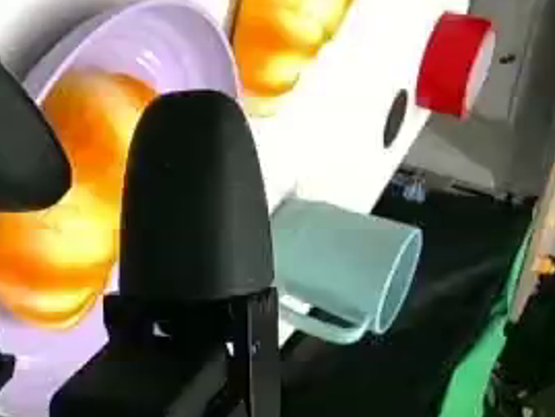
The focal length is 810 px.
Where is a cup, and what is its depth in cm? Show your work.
Position in the image: (347, 263)
Opposite edges: (318, 336), (352, 213)
Apparent size = √((352 − 318)² + (336 − 213)²) = 128 px
Real size ≈ 9.1 cm
Distance from the camera = focal length × real size ÷ apparent size = 810 × 9.1 ÷ 128 = 57.6 cm
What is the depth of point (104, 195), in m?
0.302
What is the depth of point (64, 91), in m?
0.299
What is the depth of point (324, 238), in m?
0.570
